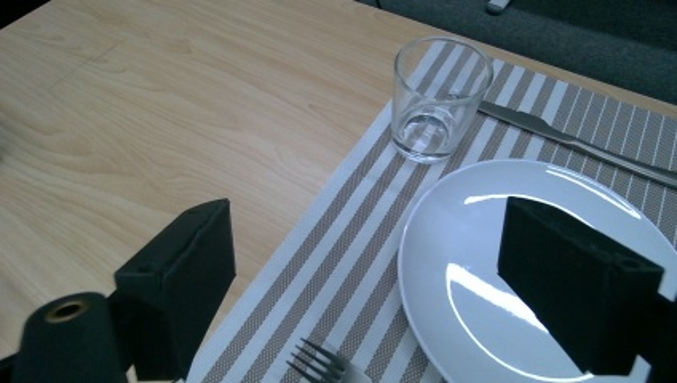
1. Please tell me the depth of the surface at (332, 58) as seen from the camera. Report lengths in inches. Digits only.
15.6
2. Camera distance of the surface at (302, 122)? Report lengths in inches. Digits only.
13.8
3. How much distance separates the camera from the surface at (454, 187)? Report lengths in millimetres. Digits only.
288
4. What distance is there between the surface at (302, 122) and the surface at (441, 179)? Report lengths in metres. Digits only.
0.149
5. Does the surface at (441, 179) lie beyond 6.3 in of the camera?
yep
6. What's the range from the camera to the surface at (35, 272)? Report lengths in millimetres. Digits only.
281
